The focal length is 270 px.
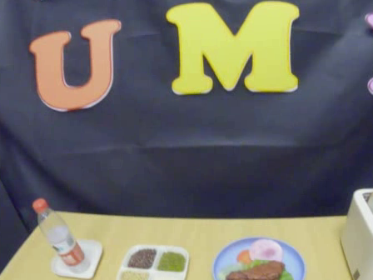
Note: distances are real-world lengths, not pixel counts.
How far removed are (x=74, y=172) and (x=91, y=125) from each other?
20.0 centimetres

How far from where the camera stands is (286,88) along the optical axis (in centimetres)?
67.3

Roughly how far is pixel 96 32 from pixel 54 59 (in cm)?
16.9

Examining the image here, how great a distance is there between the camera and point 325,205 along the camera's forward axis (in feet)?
2.479

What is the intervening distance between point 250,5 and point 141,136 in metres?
0.522

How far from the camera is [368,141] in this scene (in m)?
0.662

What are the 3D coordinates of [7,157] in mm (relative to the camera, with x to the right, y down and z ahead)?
(-696, 39, 859)

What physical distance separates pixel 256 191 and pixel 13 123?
88.3 centimetres

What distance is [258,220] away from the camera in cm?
68.5

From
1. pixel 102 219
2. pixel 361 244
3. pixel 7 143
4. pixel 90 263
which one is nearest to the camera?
pixel 361 244

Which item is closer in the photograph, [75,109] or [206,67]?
[206,67]

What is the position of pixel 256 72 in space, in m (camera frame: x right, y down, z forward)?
(0.175, -0.208, 0.677)

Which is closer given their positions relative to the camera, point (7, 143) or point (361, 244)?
point (361, 244)

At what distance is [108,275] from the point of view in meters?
0.536

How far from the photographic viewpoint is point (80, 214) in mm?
793

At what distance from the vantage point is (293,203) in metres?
0.769

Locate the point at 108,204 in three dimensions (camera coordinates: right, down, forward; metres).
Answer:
(-0.272, 0.240, 0.864)

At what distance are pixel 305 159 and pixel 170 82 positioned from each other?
0.455 metres

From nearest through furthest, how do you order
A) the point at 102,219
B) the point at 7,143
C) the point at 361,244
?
the point at 361,244 → the point at 102,219 → the point at 7,143

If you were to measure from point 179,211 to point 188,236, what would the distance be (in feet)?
0.592

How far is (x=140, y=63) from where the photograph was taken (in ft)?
2.346

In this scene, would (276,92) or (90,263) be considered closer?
(90,263)

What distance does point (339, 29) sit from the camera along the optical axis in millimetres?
591
